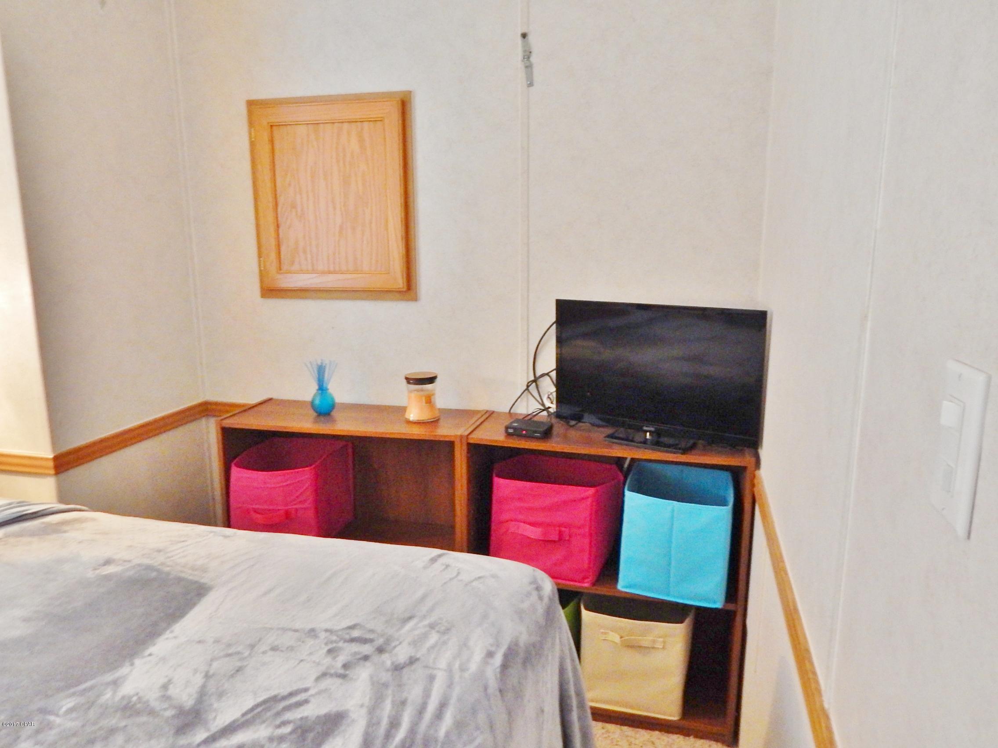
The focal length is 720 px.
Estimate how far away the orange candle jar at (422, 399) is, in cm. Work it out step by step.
Edge pixels: (422, 371), (422, 422)
Real size ≈ 14.9 cm
Apparent size = 422 - 371 = 51 px
Depth = focal length * real size / apparent size = 720 * 14.9 / 51 = 210.4 cm
